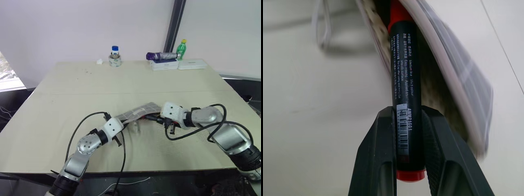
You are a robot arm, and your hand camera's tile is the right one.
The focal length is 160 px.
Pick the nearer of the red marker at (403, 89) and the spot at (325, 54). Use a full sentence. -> Of the red marker at (403, 89) and the spot at (325, 54), nearest the camera position is the red marker at (403, 89).
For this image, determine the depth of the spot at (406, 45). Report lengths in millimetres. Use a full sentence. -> Along the camera's viewing axis, the spot at (406, 45) is 95mm out.
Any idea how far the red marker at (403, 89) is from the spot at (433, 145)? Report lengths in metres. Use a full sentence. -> Measured point to point, the red marker at (403, 89) and the spot at (433, 145) are 0.036m apart.
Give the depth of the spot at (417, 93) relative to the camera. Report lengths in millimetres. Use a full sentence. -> The spot at (417, 93) appears at a camera distance of 91mm.
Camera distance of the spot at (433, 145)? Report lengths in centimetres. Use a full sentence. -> The camera is separated from the spot at (433, 145) by 6.5cm.
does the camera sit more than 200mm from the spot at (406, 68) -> no
